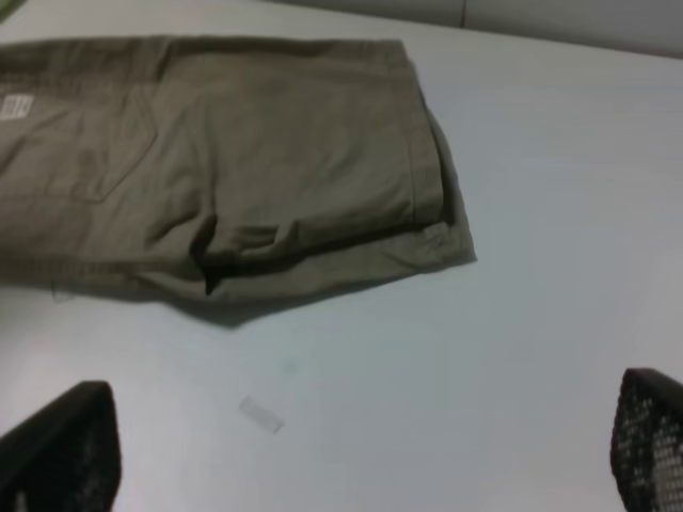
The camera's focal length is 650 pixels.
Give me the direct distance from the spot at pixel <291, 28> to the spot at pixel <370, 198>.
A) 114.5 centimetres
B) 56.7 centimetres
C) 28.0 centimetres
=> C
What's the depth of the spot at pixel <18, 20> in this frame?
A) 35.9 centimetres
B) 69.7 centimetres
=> B
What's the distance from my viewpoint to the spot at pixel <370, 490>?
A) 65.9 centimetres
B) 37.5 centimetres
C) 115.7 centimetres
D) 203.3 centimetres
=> B
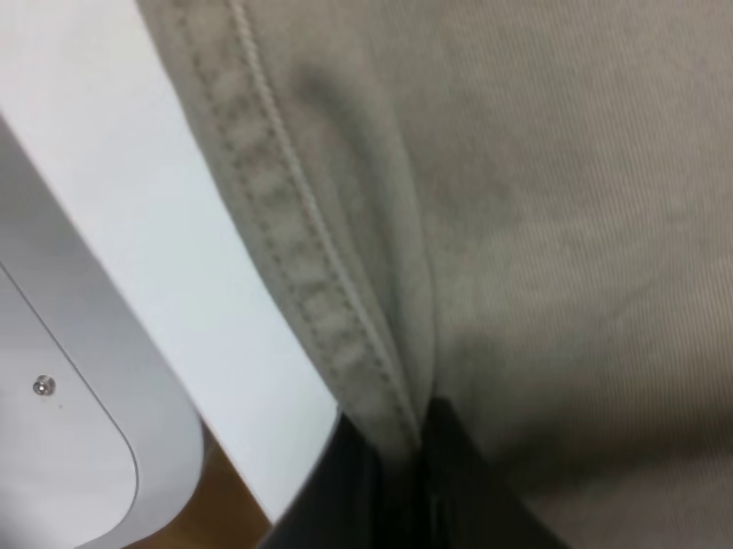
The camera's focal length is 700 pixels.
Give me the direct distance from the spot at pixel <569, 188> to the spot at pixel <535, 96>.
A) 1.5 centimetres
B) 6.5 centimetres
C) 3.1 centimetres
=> A
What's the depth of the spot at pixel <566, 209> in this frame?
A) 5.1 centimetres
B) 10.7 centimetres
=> B
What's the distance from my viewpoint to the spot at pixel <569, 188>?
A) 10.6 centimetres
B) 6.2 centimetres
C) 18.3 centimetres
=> A
